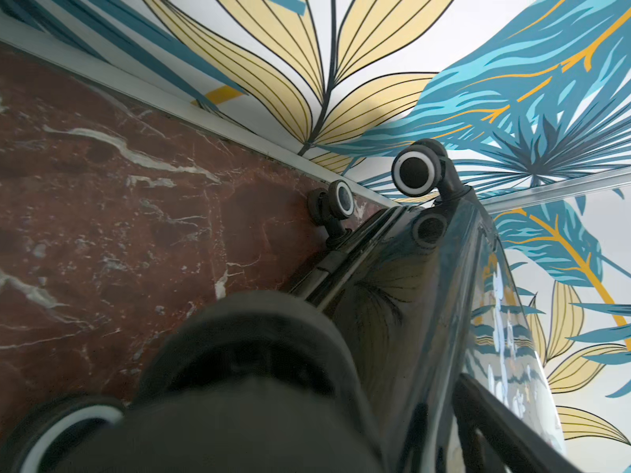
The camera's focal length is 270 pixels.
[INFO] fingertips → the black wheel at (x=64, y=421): 15.7 cm
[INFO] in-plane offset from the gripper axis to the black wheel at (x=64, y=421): left by 14.3 cm, then down by 6.1 cm
